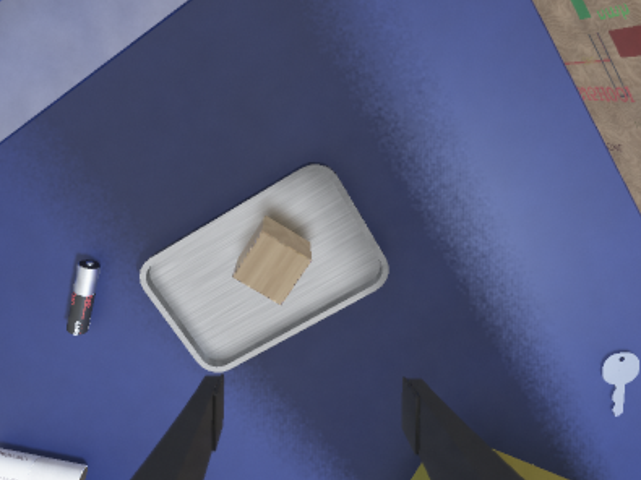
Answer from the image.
Operator: distance from camera to the key @ (619, 375), in inches? Answer in JSON.
Robot: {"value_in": 14.2}
Operator: closest to cam between the block @ (273, 260) and the tray @ (237, 312)? Answer in JSON.
Robot: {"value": "block"}
Operator: What is the distance between the camera and the spot at (305, 169), in inches? Answer in JSON.
Robot: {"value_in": 11.5}
Operator: Is the distance from the camera to the spot at (88, 440) greater than the distance to the battery @ (83, 297)? Answer in JSON.
Robot: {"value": true}
